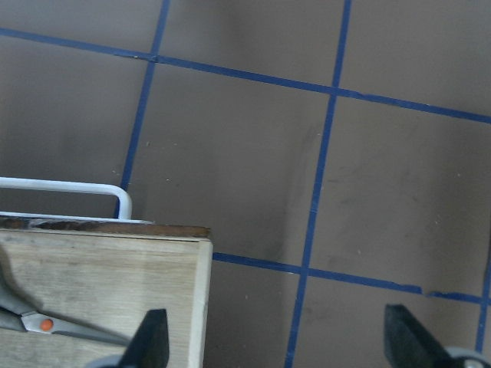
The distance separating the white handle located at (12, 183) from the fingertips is 267 mm.
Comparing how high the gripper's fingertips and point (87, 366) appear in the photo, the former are higher.
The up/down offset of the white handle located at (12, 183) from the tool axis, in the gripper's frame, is 44 mm up.
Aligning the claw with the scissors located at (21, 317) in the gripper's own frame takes 217 mm left and 78 mm down.
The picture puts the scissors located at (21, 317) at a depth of 319 mm.
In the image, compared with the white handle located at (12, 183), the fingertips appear lower.
